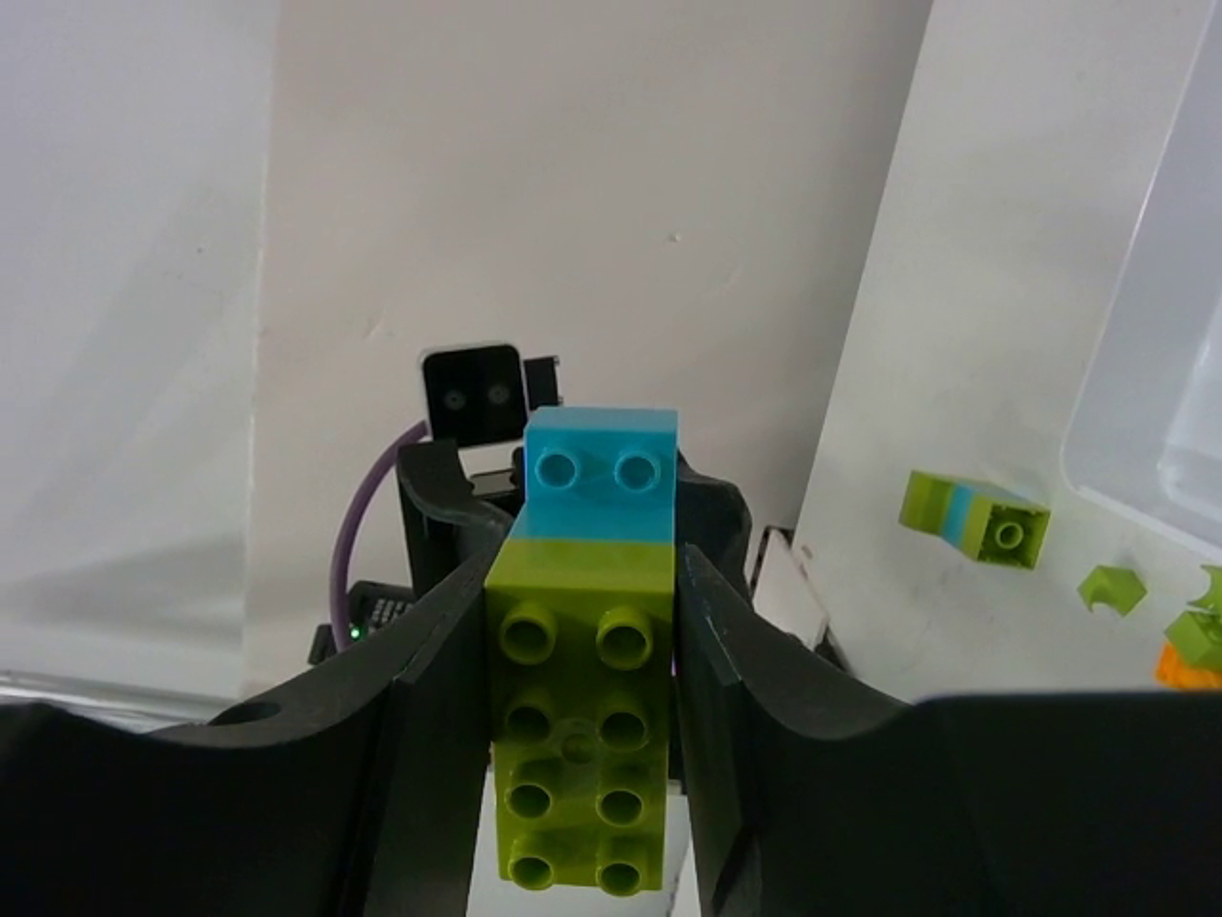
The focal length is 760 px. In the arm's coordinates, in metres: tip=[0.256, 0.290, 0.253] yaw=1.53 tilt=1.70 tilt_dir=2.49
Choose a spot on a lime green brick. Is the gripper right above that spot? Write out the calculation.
Lime green brick: at (1194, 631)
Where the gripper would land: right of the image
Error right in the image ≈ -0.019 m
Error up in the image ≈ 0.096 m
Image right, in the arm's axes = (cos(yaw), sin(yaw)) = (cos(1.53), sin(1.53)) = (0.041, 0.999)
Image up, in the arm's axes = (-sin(yaw), cos(yaw)) = (-0.999, 0.041)
Move = error right * image right + error up * image up = -0.019 * (0.041, 0.999) + 0.096 * (-0.999, 0.041) = (-0.097, -0.015) m
New position = tip + move = (0.256, 0.290) + (-0.097, -0.015) = (0.159, 0.275) m
Distance to move = sqrt((-0.097)^2 + (-0.015)^2) = 0.098 m
Lined up (within 0.02 m)? 0.098 >= 0.02, so no
